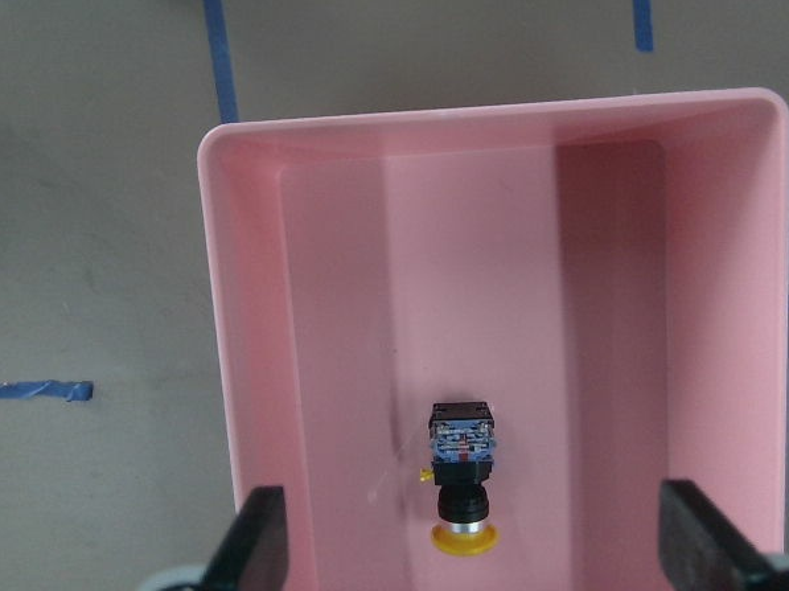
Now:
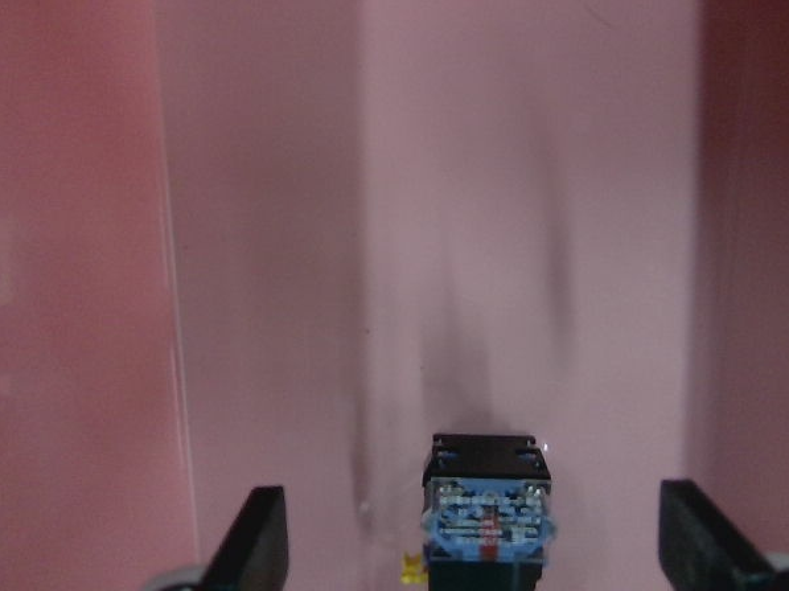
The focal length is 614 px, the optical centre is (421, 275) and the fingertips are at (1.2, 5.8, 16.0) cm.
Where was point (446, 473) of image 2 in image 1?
[439, 419]
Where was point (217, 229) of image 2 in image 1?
[314, 302]
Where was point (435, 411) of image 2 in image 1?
[433, 392]
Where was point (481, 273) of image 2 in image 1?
[454, 317]
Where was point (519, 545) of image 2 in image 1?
[478, 453]
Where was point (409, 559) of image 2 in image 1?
[423, 470]
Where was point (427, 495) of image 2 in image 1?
[431, 432]
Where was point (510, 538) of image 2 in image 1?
[473, 449]
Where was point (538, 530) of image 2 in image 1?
[487, 445]
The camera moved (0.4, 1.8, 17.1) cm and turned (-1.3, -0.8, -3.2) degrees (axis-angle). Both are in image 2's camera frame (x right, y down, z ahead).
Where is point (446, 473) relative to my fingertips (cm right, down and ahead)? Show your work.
In image 1: (439, 419)
Lens distortion: small
With the camera's turn undone = (439, 419) rotated by (1.3, 0.8, 3.2) degrees = (440, 405)
Shift in y = 405 − 473 = -68 px
Pixels from centre = 405 − 275 = 130 px
Depth = (focal length × move down − pixels from centre × move ahead) ÷ shift = (614 × 1.8 − 130 × 17.1) ÷ (-68) = (1105.2 − 2223) ÷ (-68) = -1117.8 ÷ (-68) = 16.4 cm
Right of the camera = (x − centre x) × depth ÷ focal length = (446 − 421) × 16.4 ÷ 614 = 0.7 cm
Down from the camera = (y − centre y) × depth ÷ focal length = (473 − 275) × 16.4 ÷ 614 = 5.3 cm
From the fingertips = (right, down, depth) − fingertips = (0.7, 5.3, 16.4) − (1.2, 5.8, 16.0) = (-0.5, -0.5, 0.4) cm
If I closed now, would that point be between the fingertips? yes
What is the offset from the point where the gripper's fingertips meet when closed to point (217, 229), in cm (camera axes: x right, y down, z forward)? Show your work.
In image 1: (314, 302)
Lens distortion: small
With the camera's turn undone = (314, 302) rotated by (1.3, 0.8, 3.2) degrees = (322, 282)
Shift in x = 322 − 217 = 105 px
Pixels from centre = 322 − 421 = -99 px
Depth = (focal length × move right − pixels from centre × move ahead) ÷ shift = (614 × 0.4 − (-99) × 17.1) ÷ 105 = (245.6 − (-1692.9)) ÷ 105 = 1938.5 ÷ 105 = 18.5 cm
Right of the camera = (x − centre x) × depth ÷ focal length = (217 − 421) × 18.5 ÷ 614 = -6.1 cm
Down from the camera = (y − centre y) × depth ÷ focal length = (229 − 275) × 18.5 ÷ 614 = -1.4 cm
From the fingertips = (right, down, depth) − fingertips = (-6.1, -1.4, 18.5) − (1.2, 5.8, 16.0) = (-7.3, -7.2, 2.5) cm
If I closed now, would that point be between the fingertips? no
